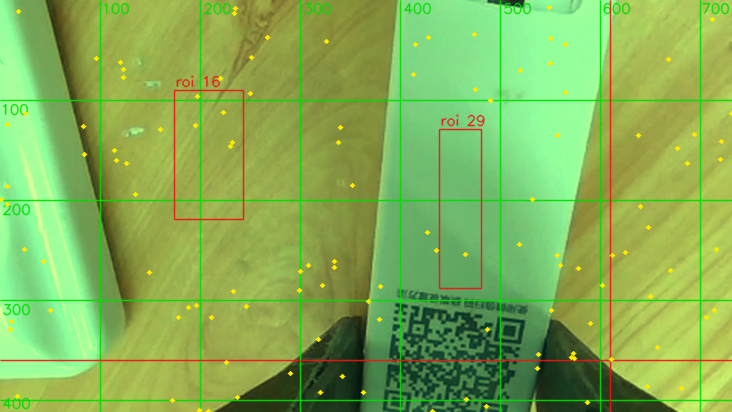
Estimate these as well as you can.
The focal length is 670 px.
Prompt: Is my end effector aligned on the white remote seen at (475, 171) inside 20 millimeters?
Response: nope

